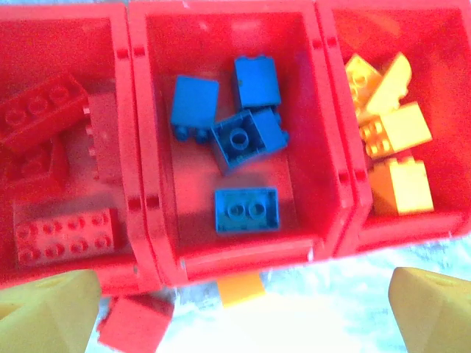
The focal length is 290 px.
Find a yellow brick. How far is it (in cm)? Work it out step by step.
Position in the image: (398, 183)
Opposite edges: (397, 160), (403, 213)
Size in pixels = √((403 - 397)² + (213 - 160)²) = 53 px
Physical size ≈ 4.3 cm
Distance = focal length × physical size / size in pixels = 290 × 4.3 / 53 = 23.5 cm
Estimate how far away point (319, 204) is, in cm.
19.9
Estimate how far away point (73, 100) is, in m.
0.202
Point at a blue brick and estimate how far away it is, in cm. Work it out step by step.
Position in the image: (244, 209)
Opposite edges: (215, 211), (278, 209)
Size in pixels = √((278 - 215)² + (211 - 209)²) = 63 px
Physical size ≈ 4.7 cm
Distance = focal length × physical size / size in pixels = 290 × 4.7 / 63 = 21.6 cm
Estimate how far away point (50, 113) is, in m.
0.199
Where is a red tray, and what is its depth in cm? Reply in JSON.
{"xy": [195, 38], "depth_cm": 20.0}
